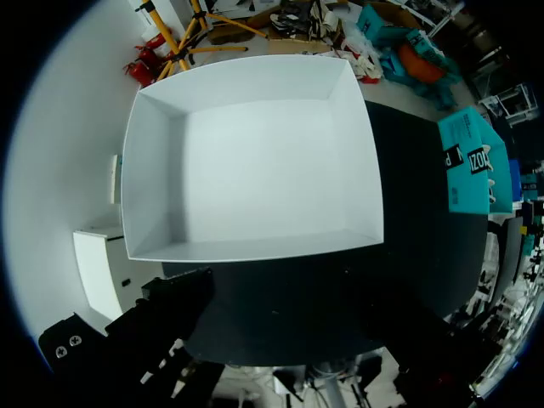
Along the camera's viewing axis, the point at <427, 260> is 35.6 centimeters out.
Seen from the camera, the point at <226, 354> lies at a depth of 34.8 centimeters.
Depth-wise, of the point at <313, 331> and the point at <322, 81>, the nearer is the point at <322, 81>.
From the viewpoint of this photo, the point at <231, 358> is 34.9 centimeters away.
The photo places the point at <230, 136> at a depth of 33.7 centimeters.
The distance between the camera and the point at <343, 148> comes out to 30.7 centimeters.
